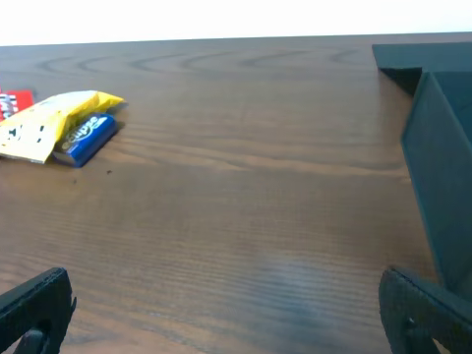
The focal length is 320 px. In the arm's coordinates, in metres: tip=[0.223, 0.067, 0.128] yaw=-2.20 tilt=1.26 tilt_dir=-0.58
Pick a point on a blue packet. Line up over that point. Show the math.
Blue packet: at (86, 138)
Going straight down, the gripper lands: below the image
Gap right in the image ≈ -0.172 m
Gap up in the image ≈ 0.250 m
Image right, in the arm's axes = (cos(yaw), sin(yaw)) = (cos(-2.20), sin(-2.20)) = (-0.589, -0.808)
Image up, in the arm's axes = (-sin(yaw), cos(yaw)) = (0.808, -0.589)
Move = gap right · image right + gap up · image up = -0.172 · (-0.589, -0.808) + 0.250 · (0.808, -0.589) = (0.303, -0.008) m
New position = tip + move = (0.223, 0.067) + (0.303, -0.008) = (0.526, 0.059) m
Length of the move = √(0.303² + (-0.008)²) = 0.303 m
Lined up before the move (within 0.02 m)? 0.303 ≥ 0.02, so no
